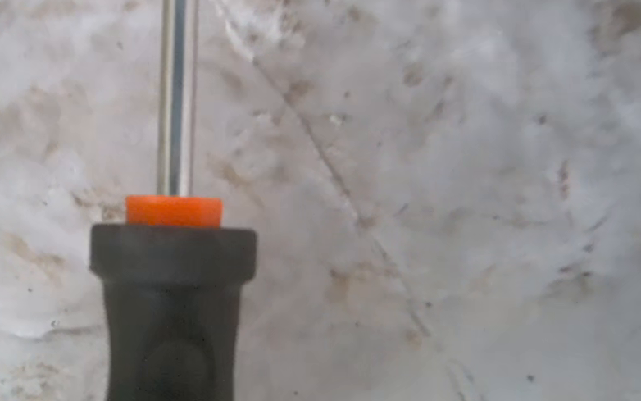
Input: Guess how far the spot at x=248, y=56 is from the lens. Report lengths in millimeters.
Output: Around 142 millimeters.
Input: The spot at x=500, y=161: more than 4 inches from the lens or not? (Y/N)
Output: Y
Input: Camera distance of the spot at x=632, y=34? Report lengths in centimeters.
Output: It's about 17.5 centimeters away.
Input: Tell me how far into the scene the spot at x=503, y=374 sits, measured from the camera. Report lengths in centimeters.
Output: The spot at x=503, y=374 sits about 16.2 centimeters away.
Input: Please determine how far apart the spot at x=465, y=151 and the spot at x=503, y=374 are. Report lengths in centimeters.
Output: About 5.5 centimeters apart.
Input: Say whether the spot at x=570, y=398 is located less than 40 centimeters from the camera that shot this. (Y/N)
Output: Y
